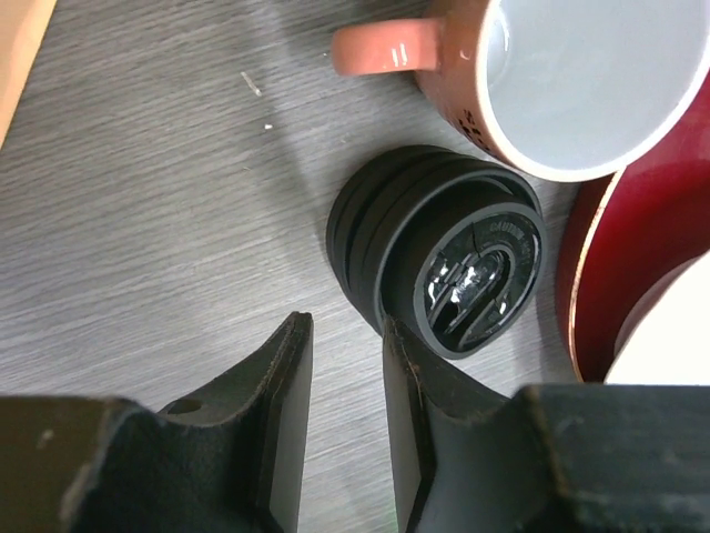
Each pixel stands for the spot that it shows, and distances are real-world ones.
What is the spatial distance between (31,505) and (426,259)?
135 millimetres

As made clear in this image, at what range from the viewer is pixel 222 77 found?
0.173m

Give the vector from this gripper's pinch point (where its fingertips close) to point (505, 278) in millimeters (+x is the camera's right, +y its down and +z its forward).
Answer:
(66, -14, 33)

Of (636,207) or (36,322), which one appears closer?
(36,322)

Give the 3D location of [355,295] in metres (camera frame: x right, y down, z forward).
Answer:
(0.000, 0.012, 0.187)

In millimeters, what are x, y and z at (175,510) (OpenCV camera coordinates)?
(-18, 24, 43)

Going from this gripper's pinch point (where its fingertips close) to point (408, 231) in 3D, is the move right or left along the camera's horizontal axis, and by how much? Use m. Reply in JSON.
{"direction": "right", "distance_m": 0.023}

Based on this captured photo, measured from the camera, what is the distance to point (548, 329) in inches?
10.66

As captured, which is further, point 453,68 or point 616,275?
point 616,275

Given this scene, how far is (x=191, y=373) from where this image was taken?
0.754 feet

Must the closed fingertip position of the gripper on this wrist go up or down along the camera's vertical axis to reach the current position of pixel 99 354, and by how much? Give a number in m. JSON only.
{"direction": "down", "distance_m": 0.024}

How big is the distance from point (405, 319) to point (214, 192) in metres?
0.100

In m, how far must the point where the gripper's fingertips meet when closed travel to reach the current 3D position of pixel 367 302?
0.026

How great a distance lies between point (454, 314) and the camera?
180mm

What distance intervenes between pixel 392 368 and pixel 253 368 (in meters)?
0.034

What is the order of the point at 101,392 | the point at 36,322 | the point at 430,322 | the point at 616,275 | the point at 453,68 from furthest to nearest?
the point at 616,275 > the point at 101,392 > the point at 36,322 > the point at 430,322 > the point at 453,68

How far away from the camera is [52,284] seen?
19.4 cm

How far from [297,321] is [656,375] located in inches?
8.93

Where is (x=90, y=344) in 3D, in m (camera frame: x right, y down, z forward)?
(-0.130, 0.037, 0.210)

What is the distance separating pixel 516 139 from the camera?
0.405ft

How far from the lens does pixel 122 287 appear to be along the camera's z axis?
0.661 feet

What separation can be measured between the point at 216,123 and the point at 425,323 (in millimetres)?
118

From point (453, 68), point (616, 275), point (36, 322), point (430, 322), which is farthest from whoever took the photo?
point (616, 275)

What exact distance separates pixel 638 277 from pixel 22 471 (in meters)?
0.304

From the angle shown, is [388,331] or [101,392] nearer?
[388,331]

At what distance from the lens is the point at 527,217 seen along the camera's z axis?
16.7 cm

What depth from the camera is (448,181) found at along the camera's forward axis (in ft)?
0.524
